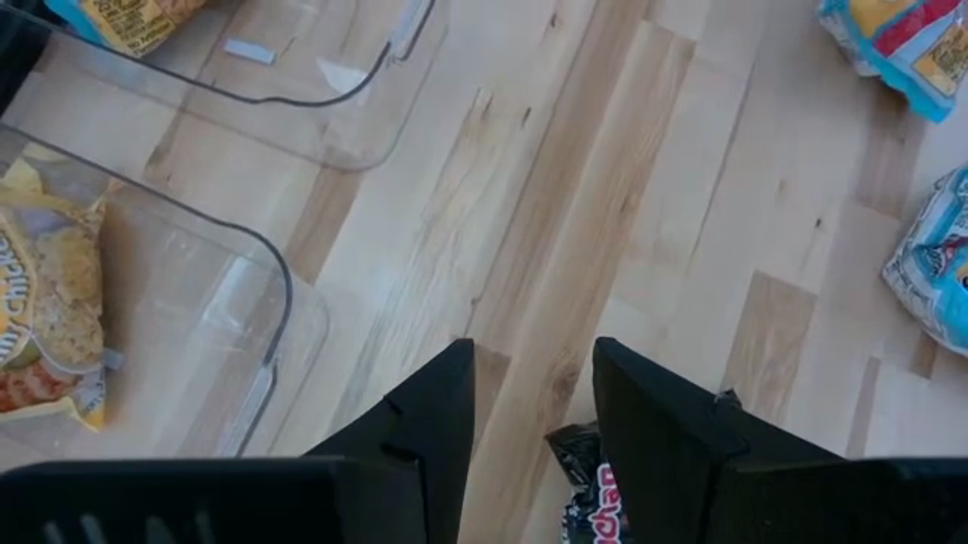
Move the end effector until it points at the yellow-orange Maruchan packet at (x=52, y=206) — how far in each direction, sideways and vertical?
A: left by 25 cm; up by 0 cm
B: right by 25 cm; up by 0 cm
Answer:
A
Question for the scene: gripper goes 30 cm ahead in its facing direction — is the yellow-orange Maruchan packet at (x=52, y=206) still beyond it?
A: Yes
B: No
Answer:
B
